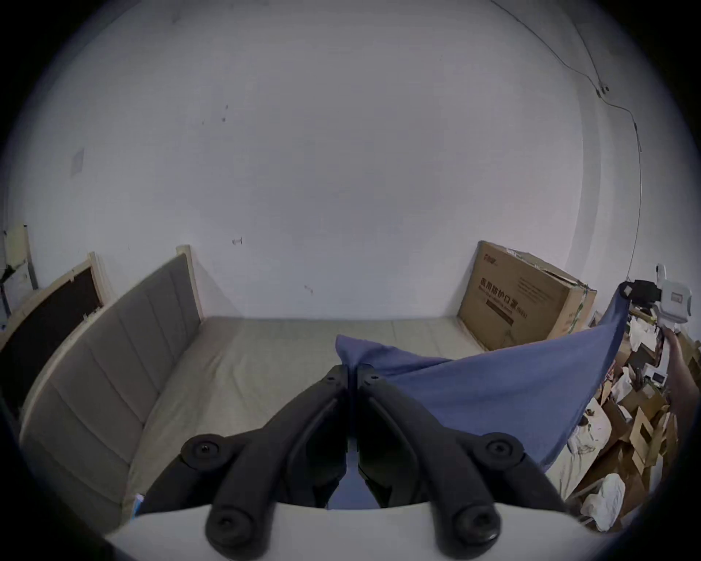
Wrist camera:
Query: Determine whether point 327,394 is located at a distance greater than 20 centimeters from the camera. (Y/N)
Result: N.
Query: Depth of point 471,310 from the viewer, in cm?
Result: Estimated at 109.3 centimeters.
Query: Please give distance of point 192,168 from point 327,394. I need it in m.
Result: Just about 1.039 meters.
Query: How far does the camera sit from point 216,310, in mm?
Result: Looks like 937 millimeters.
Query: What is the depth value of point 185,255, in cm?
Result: Its depth is about 75.3 centimeters.
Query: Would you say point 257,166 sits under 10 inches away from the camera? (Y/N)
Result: N.
